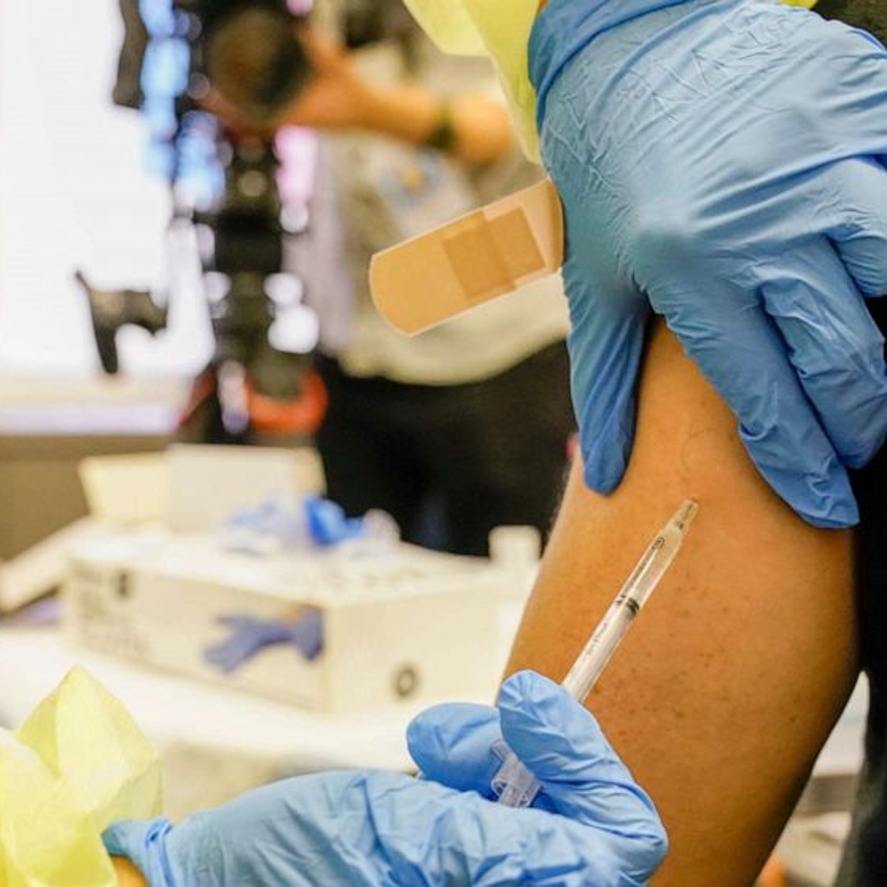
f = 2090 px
[INFO] nearer the camera, the cardboard glove box at (342, 585) or the syringe at (601, 646): The syringe.
[INFO] lens-to-pixel (579, 757) distance: 0.603 m.
[INFO] pixel (422, 469) z distance from camera: 1.355 m.
[INFO] pixel (58, 722) depth value: 0.639 m.
